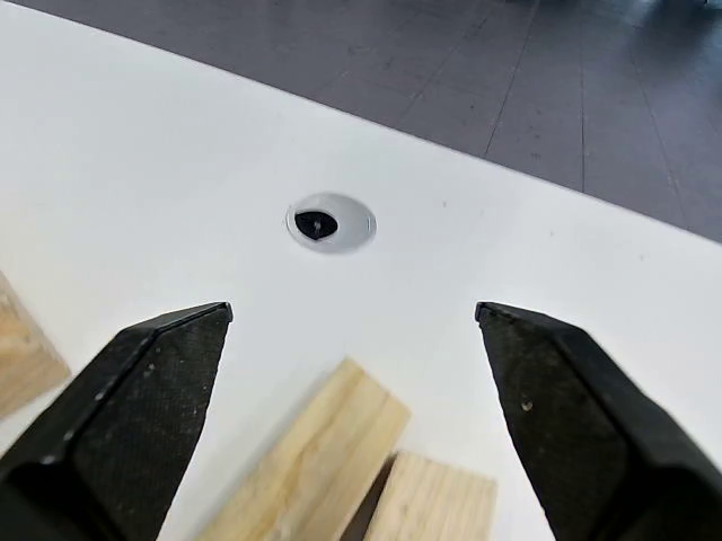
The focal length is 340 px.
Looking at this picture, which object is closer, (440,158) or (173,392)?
(173,392)

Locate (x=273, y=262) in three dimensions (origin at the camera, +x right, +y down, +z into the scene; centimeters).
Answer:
(-5.3, -1.9, 21.7)

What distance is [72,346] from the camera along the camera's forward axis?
0.538 feet

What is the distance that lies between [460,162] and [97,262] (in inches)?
11.39

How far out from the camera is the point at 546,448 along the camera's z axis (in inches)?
2.57

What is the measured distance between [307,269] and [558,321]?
0.162 meters

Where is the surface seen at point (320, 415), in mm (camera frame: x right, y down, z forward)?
(-16, 55, 153)

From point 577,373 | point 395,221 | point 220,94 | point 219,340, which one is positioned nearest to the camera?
point 577,373

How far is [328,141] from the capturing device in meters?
0.306

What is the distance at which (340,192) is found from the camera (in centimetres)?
26.7

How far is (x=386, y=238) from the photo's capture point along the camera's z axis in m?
0.244

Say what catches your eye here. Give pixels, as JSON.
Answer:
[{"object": "round cable grommet", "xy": [329, 224]}]

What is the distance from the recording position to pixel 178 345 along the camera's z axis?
0.074m

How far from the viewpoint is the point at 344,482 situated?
0.457ft

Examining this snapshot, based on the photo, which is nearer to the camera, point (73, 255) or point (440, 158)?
point (73, 255)

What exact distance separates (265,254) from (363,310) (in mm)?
74

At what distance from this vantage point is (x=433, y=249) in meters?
0.243

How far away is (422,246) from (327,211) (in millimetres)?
74
